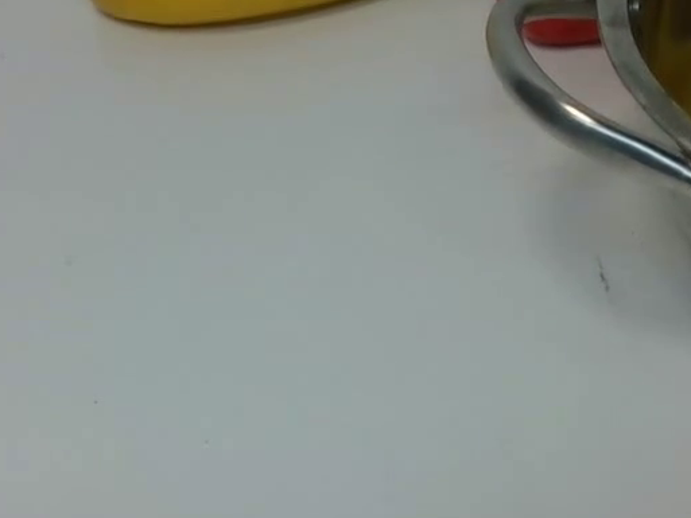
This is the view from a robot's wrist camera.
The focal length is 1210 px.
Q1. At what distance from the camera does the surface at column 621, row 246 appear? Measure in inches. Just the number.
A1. 14.6

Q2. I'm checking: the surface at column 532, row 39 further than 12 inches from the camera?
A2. yes

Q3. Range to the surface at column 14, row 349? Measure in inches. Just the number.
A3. 13.9

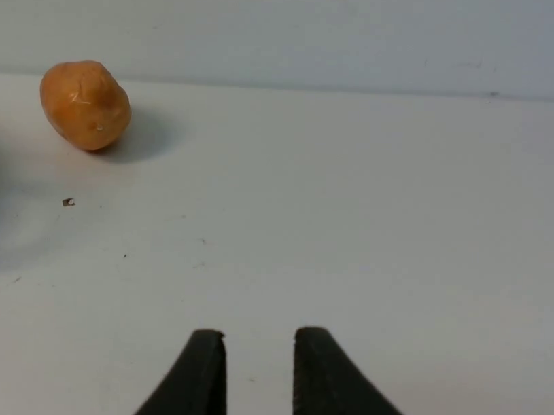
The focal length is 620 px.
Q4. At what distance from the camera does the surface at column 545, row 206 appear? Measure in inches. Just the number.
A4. 17.6

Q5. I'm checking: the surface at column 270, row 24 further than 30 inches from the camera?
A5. no

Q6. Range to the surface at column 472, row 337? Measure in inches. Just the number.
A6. 13.2

